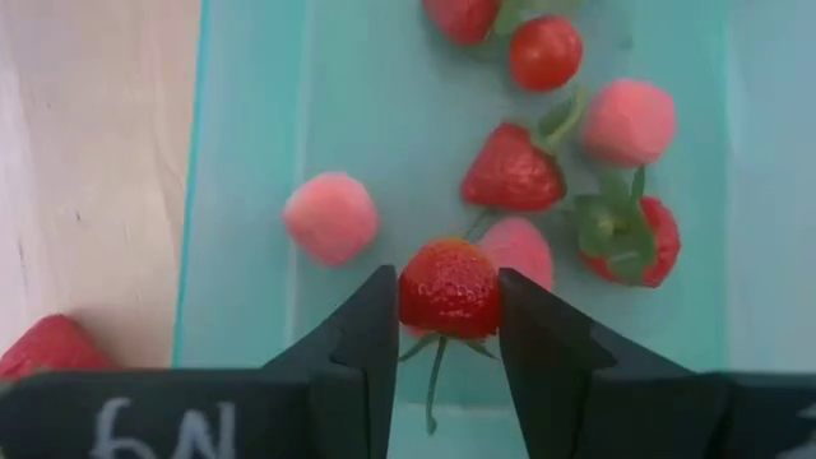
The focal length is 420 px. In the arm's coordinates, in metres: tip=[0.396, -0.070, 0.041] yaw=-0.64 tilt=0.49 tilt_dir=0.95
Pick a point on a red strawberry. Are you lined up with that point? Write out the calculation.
Red strawberry: pixel (449, 287)
Going straight down, the gripper lands at: (446, 297)
Offset right in the image ≈ -0.001 m
Offset up in the image ≈ 0.003 m
Image right, in the arm's axes = (cos(yaw), sin(yaw)) = (cos(-0.64), sin(-0.64)) = (0.802, -0.597)
Image up, in the arm's axes = (-sin(yaw), cos(yaw)) = (0.597, 0.802)
Move = offset right × image right + offset up × image up = -0.001 × (0.802, -0.597) + 0.003 × (0.597, 0.802) = (0.001, 0.003) m
Goal = tip + move = (0.396, -0.070) + (0.001, 0.003) = (0.397, -0.067) m
Distance to move = √(0.001² + 0.003²) = 0.003 m
Lined up (within 0.02 m)? 0.003 < 0.02, so yes
